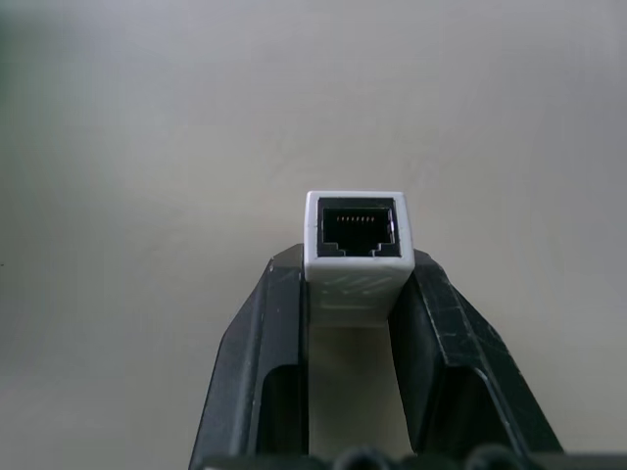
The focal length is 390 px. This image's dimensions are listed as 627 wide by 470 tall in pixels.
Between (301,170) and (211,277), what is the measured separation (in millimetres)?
46

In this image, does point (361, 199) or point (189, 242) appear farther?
point (189, 242)

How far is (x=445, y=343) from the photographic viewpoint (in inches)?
2.45

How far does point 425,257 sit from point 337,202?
0.022m

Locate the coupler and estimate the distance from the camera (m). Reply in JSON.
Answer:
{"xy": [357, 246], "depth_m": 0.083}

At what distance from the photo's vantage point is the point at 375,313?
86mm

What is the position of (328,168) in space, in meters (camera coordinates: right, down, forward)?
(0.005, -0.022, 0.128)

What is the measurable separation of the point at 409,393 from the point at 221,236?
0.065m

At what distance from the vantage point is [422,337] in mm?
67

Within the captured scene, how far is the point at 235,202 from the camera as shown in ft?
0.383

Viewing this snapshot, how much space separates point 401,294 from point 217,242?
0.055 metres

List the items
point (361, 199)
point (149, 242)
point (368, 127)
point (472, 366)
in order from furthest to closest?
point (368, 127) > point (149, 242) > point (361, 199) > point (472, 366)

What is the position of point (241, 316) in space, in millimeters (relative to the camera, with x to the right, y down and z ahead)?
(-13, 14, 68)

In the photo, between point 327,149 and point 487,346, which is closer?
point 487,346

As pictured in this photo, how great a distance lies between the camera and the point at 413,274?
0.076 meters

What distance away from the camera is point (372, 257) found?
0.074 meters

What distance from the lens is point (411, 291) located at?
0.242ft

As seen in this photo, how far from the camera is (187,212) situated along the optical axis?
11.3cm
